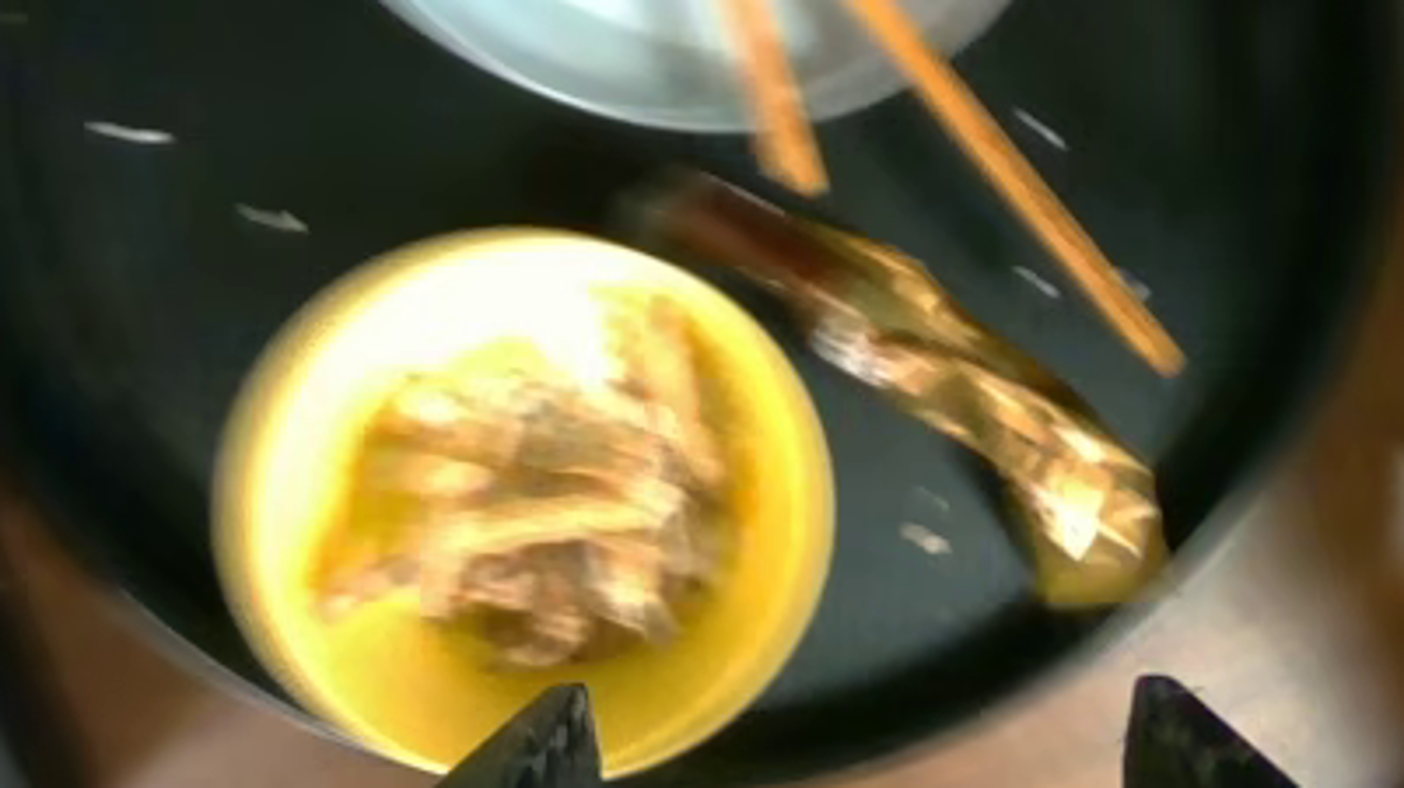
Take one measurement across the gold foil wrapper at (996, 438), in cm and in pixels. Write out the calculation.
Actual size ≈ 15.5 cm
Endpoints: (717, 182), (1150, 580)
Apparent size = √((1150 - 717)² + (580 - 182)²) = 588 px
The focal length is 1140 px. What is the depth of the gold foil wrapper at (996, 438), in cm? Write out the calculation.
Depth = focal length · actual size / apparent size = 1140 · 15.5 / 588 = 30.1 cm
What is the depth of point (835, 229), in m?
0.29
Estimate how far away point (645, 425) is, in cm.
27.0
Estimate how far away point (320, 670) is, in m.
0.24
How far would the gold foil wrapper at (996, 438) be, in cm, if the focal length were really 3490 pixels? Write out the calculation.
Depth = focal length · actual size / apparent size = 3490 · 15.5 / 588 = 92.0 cm
